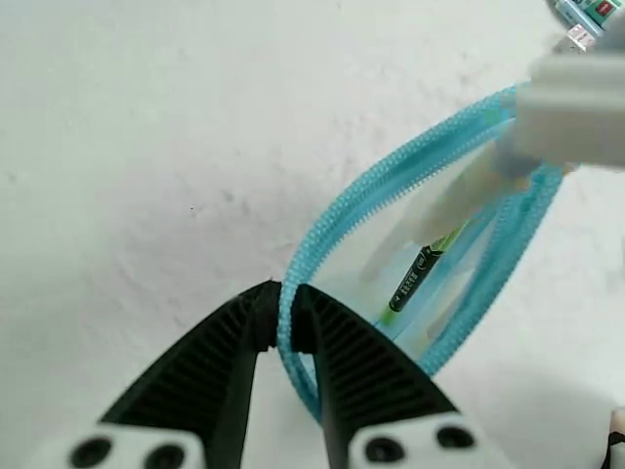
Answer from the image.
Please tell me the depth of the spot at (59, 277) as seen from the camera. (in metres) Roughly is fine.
0.32 m.
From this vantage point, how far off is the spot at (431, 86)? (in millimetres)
322 mm.
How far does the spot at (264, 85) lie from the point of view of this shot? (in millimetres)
331 mm.
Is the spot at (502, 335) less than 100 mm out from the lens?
No.
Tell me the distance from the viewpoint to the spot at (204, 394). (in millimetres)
89 mm.
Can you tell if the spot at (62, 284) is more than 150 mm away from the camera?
Yes.
